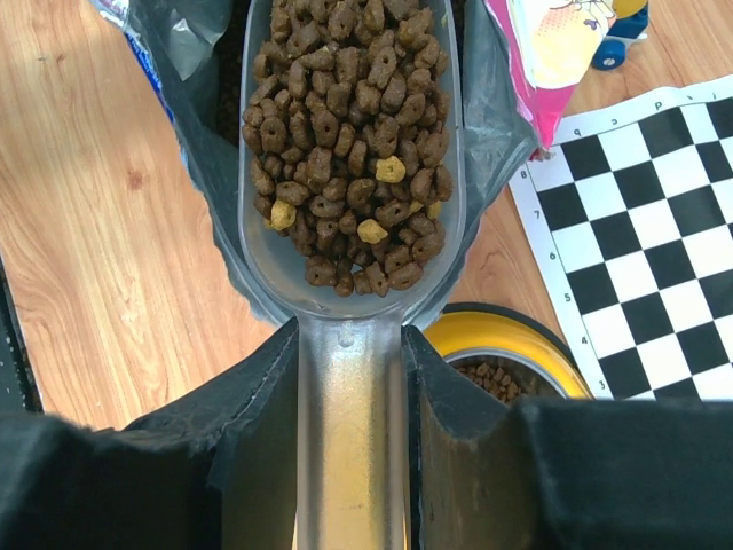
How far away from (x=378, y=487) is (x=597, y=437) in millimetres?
96

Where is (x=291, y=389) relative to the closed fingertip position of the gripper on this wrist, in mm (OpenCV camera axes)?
(-14, 10, -30)

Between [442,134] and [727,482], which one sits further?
[442,134]

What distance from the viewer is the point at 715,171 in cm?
43.2

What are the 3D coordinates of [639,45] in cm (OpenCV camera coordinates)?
(25.8, -21.6, 45.4)

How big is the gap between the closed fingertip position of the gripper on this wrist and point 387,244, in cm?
3.5

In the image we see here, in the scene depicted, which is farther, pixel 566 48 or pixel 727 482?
pixel 566 48

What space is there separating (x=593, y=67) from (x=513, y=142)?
1.167 feet

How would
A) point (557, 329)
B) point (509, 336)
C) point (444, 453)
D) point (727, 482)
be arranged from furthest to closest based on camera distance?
1. point (557, 329)
2. point (509, 336)
3. point (444, 453)
4. point (727, 482)

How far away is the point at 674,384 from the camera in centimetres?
39.6

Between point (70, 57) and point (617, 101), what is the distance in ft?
1.596

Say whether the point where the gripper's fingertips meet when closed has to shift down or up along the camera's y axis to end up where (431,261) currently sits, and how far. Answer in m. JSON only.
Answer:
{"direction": "up", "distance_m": 0.021}

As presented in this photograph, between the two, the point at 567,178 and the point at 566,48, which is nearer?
the point at 566,48

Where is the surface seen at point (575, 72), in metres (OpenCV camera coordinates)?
(0.090, -0.087, 0.208)

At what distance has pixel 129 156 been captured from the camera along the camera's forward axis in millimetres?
409

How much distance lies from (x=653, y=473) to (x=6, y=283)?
47.0 cm

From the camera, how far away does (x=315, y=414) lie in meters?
0.123

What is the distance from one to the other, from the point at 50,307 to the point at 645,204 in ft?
1.637

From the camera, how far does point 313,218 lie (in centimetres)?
12.8

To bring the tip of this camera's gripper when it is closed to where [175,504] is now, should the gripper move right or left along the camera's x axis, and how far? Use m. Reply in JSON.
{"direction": "left", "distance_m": 0.017}

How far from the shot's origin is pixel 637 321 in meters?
0.405

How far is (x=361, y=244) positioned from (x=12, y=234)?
1.266 feet

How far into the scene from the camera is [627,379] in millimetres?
395

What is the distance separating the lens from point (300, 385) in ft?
0.413

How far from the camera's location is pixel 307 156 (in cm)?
12.6

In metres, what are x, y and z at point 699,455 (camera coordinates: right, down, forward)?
(0.022, 0.012, 0.032)

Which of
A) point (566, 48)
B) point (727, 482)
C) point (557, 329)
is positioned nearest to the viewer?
point (727, 482)
